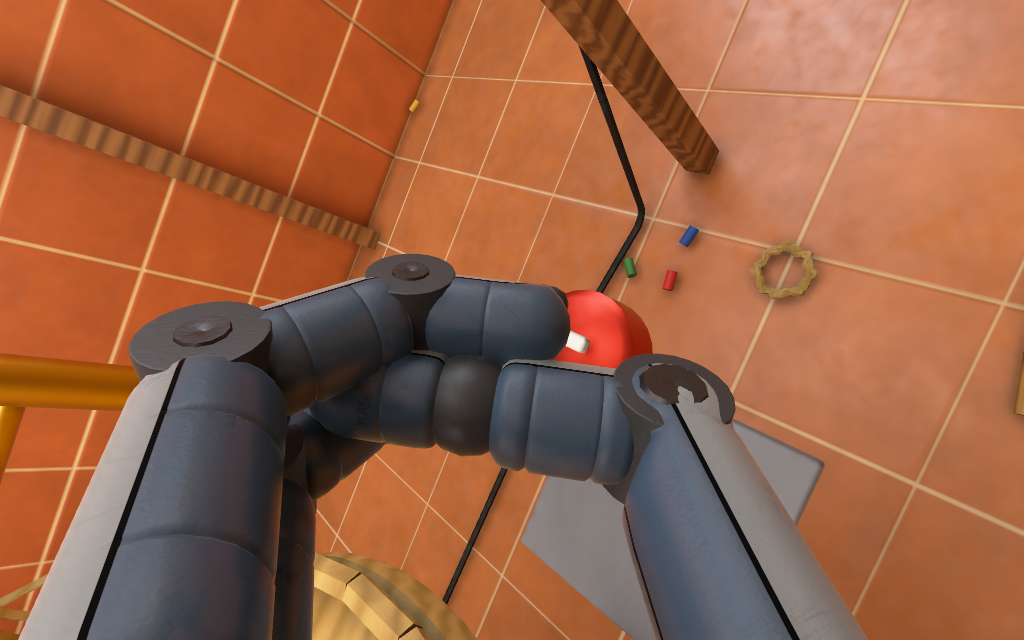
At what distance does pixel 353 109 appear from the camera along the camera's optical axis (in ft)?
5.41

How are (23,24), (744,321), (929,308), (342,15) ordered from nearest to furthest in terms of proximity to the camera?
(929,308)
(744,321)
(23,24)
(342,15)

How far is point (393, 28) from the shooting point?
1651mm

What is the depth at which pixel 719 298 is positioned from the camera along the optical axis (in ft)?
3.34

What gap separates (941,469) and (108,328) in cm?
185.6

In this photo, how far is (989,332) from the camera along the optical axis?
2.508 feet

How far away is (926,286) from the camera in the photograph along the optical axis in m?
0.82

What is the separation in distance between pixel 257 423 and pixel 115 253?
1.64 meters

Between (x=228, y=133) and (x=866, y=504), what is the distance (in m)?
1.70

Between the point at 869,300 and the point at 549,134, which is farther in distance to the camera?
the point at 549,134

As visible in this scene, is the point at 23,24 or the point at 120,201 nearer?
the point at 23,24

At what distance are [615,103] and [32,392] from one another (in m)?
1.26

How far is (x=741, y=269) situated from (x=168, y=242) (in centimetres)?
146.5

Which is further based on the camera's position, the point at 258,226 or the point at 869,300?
the point at 258,226

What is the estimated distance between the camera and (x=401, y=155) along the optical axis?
70.31 inches

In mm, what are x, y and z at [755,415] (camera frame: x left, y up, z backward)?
(-448, -176, -939)

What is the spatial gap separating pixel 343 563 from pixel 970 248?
985 millimetres

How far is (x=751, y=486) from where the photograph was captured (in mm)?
67

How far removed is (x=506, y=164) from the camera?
57.43 inches

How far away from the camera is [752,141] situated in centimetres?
103.7

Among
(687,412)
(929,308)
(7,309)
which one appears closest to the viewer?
(687,412)

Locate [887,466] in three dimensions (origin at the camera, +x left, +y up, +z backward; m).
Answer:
(-0.595, -0.232, -0.808)

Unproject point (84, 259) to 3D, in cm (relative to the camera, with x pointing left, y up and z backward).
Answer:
(108.6, 15.4, -129.7)
